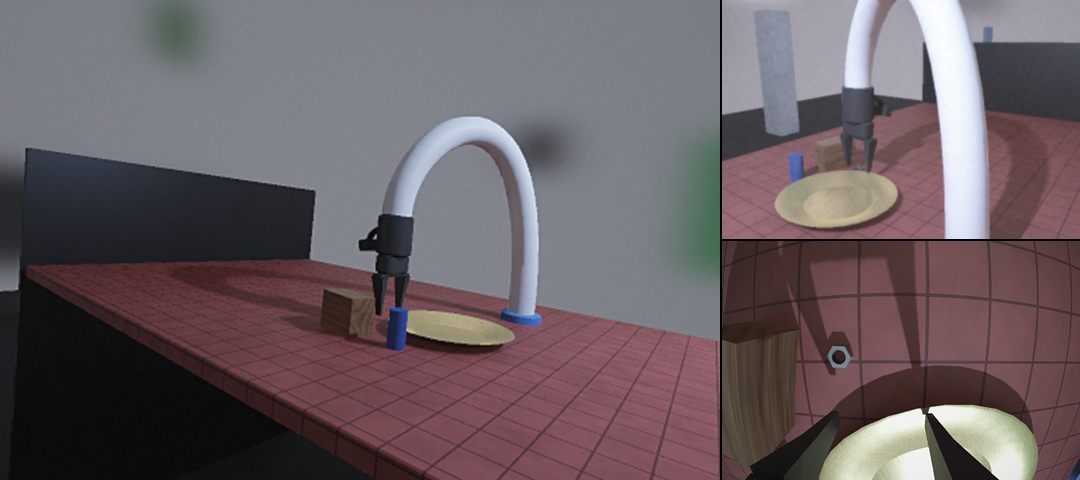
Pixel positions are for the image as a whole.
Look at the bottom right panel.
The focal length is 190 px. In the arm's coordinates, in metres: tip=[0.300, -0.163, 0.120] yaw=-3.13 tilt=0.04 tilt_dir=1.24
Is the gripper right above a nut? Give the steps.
Nut: at (833, 357)
Where the gripper would land: (884, 403)
Gap right in the picture ≈ -0.037 m
Gap up in the picture ≈ 0.038 m
Picture right, in the arm's axes = (cos(yaw), sin(yaw)) = (cos(-3.13), sin(-3.13)) = (-1.000, -0.012)
Picture up, in the arm's axes = (-sin(yaw), cos(yaw)) = (0.012, -1.000)
Move = gap right · picture right + gap up · picture up = -0.037 · (-1.000, -0.012) + 0.038 · (0.012, -1.000) = (0.037, -0.038) m
Target = tip + move = (0.300, -0.163) + (0.037, -0.038) = (0.337, -0.201) m
Distance to move = √(0.037² + (-0.038)²) = 0.053 m
Lined up (within 0.02 m)? 0.053 ≥ 0.02, so no
